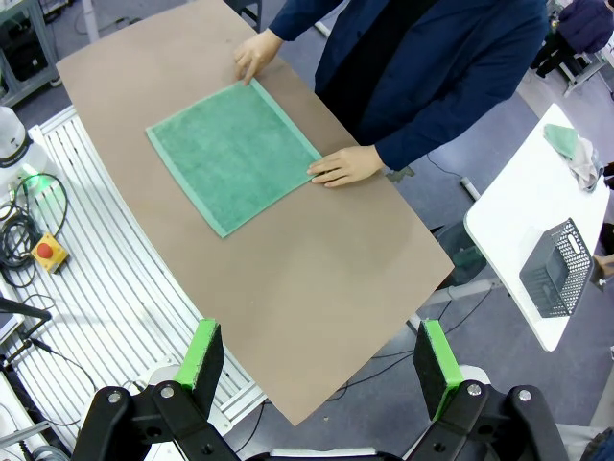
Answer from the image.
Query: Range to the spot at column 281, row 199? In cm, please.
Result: Estimated at 82.7 centimeters.
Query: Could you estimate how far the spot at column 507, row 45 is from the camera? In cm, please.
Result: 54.9 centimeters or so.
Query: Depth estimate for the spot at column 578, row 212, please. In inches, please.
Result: Looks like 47.7 inches.
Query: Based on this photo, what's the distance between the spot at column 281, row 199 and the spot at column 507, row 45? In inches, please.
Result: approx 24.4 inches
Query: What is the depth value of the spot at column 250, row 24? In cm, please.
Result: It's roughly 211.0 centimeters from the lens.
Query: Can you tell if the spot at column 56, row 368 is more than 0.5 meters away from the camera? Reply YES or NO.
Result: YES
